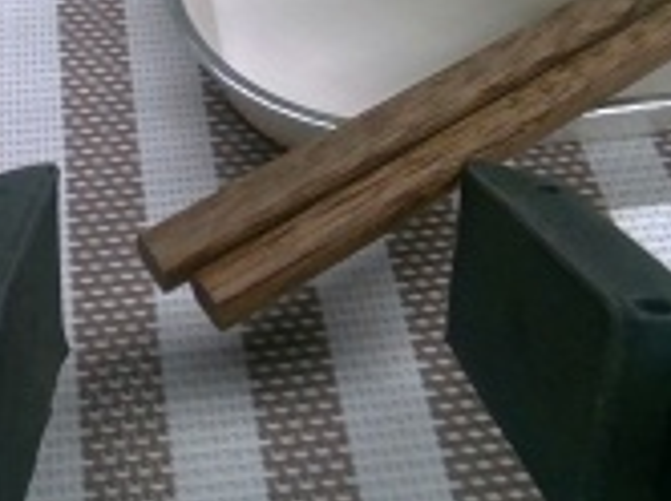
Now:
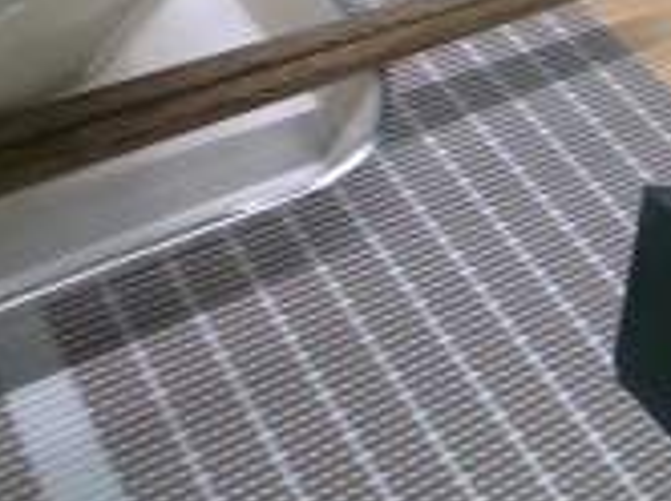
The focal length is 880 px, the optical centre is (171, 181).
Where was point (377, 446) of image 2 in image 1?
out of view
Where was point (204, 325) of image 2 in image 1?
out of view
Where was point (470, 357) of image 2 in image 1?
out of view
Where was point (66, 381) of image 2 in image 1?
out of view
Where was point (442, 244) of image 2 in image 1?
out of view
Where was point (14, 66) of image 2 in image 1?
out of view
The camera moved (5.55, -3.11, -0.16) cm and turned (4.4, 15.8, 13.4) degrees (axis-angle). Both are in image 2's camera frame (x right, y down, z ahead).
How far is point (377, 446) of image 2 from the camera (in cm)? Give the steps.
Same point in image 1: out of view, so can't triangulate
Depth by eye ≈ 14.5 cm
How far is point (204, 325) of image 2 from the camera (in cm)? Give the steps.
Same point in image 1: out of view, so can't triangulate
Depth by eye ≈ 15.5 cm
